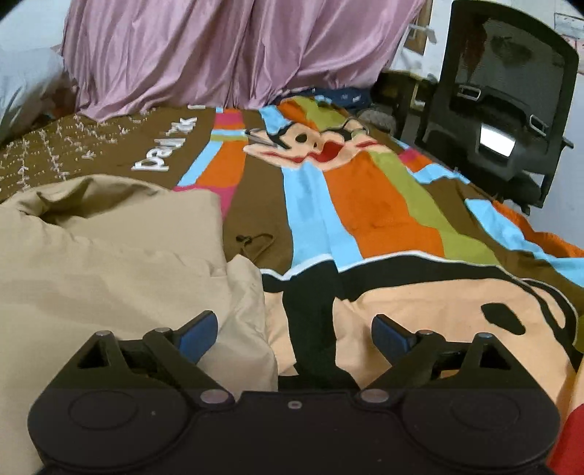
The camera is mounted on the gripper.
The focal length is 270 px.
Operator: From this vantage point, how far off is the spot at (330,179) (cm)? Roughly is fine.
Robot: 43 cm
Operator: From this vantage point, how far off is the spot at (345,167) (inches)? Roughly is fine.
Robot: 18 in
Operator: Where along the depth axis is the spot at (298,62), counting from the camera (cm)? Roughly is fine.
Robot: 102 cm
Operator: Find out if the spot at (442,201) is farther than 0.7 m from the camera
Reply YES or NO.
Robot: NO
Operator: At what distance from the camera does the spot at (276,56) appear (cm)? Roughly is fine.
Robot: 100 cm
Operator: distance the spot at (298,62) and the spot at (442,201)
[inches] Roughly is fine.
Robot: 41 in
